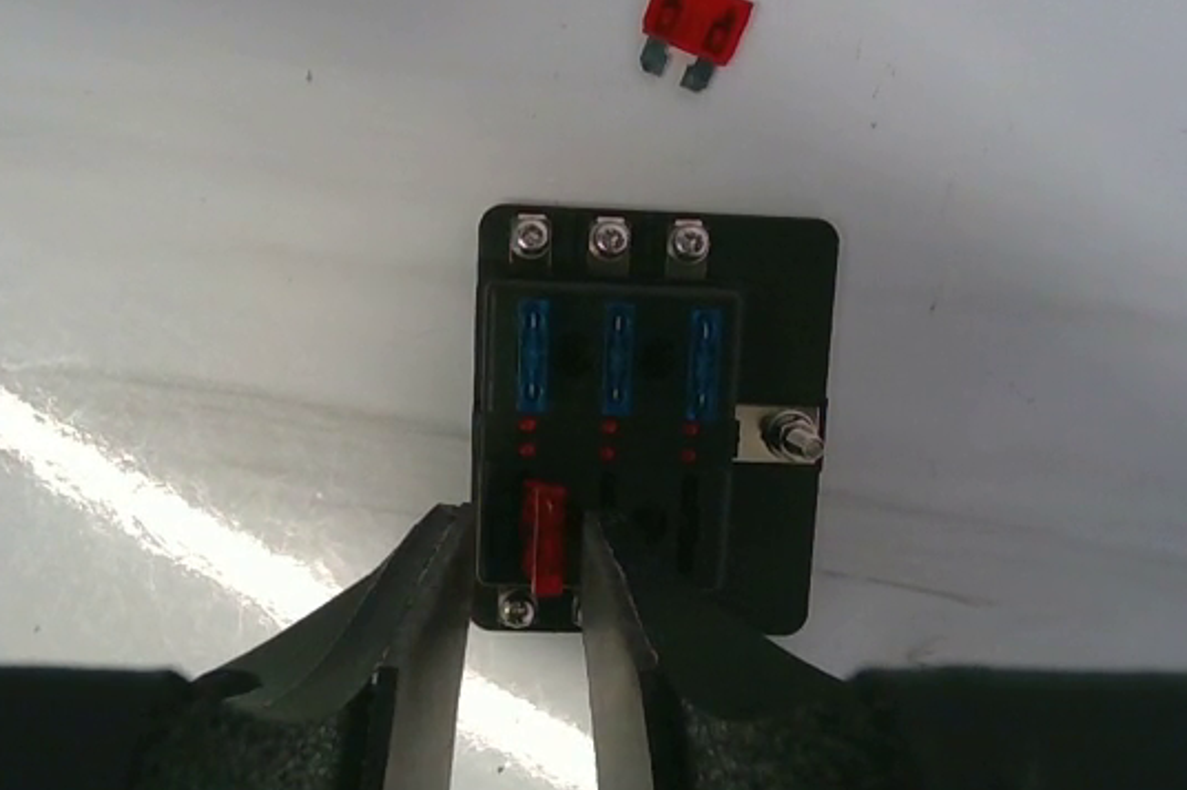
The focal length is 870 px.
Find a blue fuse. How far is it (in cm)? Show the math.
Location: (532, 310)
Edges: (532, 299), (532, 412)
Apparent size = 412 − 299 = 113 px
Actual size ≈ 2.0 cm
Depth = focal length × actual size ÷ apparent size = 870 × 2.0 ÷ 113 = 15.4 cm
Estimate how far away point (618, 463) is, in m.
0.16
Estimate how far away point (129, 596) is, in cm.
18.0
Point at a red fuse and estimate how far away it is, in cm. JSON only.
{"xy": [543, 499], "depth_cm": 15.8}
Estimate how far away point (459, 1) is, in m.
0.17
